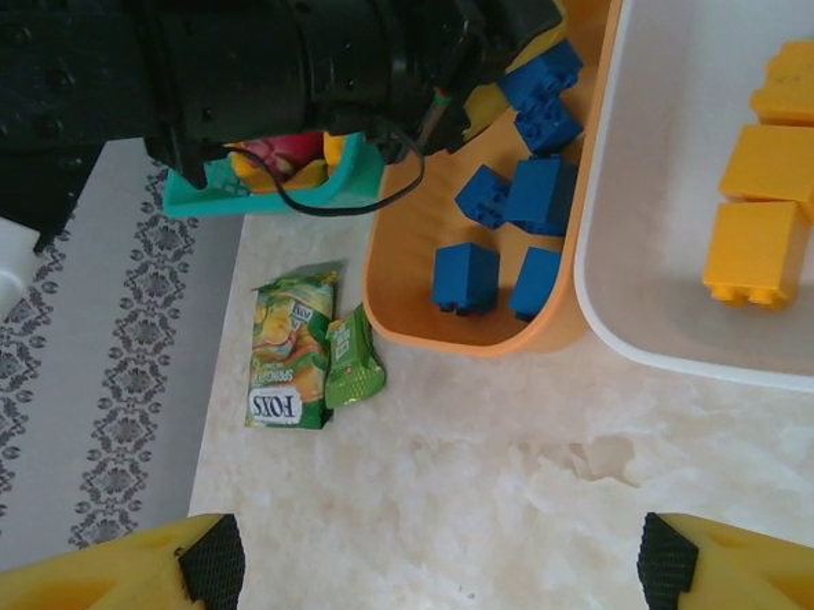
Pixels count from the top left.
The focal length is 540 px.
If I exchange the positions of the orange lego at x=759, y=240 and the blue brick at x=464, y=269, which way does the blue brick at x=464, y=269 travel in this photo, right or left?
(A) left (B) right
B

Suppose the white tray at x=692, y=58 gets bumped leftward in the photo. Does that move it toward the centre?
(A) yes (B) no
A

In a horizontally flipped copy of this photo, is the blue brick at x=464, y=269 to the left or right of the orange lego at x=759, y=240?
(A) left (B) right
B

